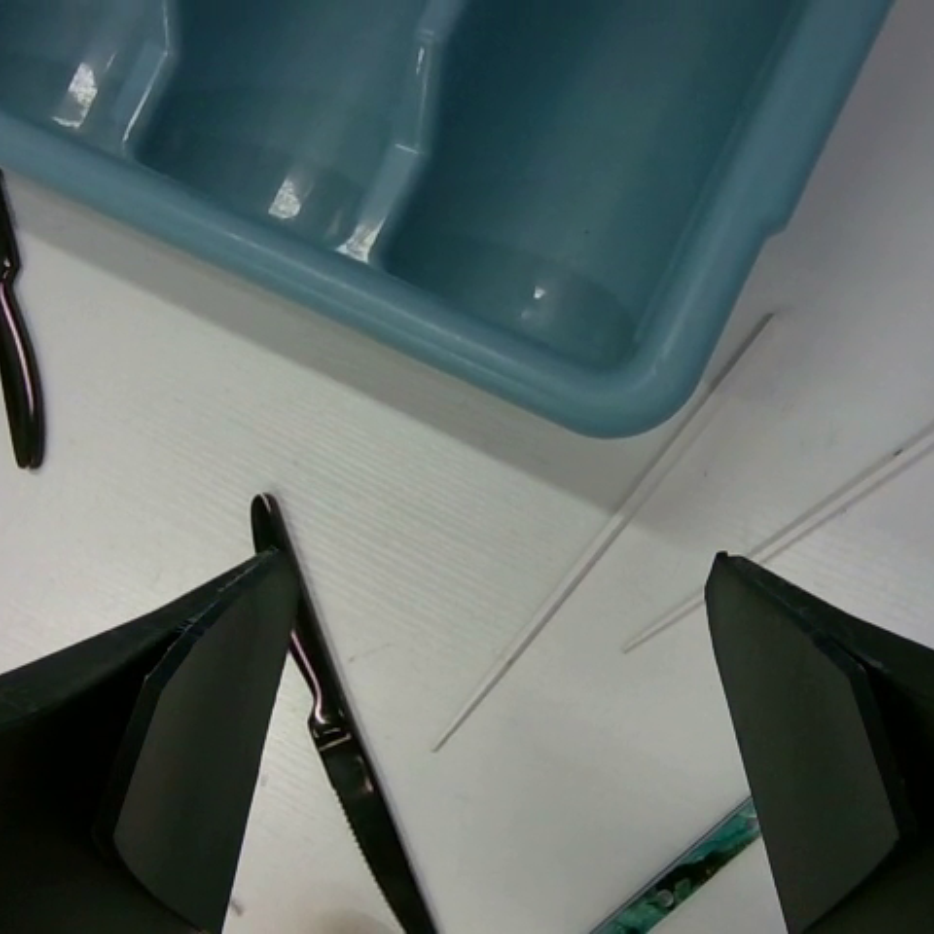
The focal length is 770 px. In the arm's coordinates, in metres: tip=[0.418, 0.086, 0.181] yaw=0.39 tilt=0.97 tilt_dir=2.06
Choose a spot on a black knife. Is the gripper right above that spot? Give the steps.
Black knife: at (353, 777)
Spot straight below the gripper: (564, 557)
Gap right in the image: about -0.093 m
Gap up in the image: about -0.095 m
Image right, in the arm's axes = (cos(yaw), sin(yaw)) = (cos(0.39), sin(0.39)) = (0.925, 0.380)
Image up, in the arm's axes = (-sin(yaw), cos(yaw)) = (-0.380, 0.925)
Move = gap right * image right + gap up * image up = -0.093 * (0.925, 0.380) + (-0.095) * (-0.380, 0.925) = (-0.050, -0.123) m
Goal = tip + move = (0.418, 0.086) + (-0.050, -0.123) = (0.368, -0.037) m
Length of the move = sqrt((-0.050)^2 + (-0.123)^2) = 0.133 m
Lined up (within 0.02 m)? 0.133 >= 0.02, so no
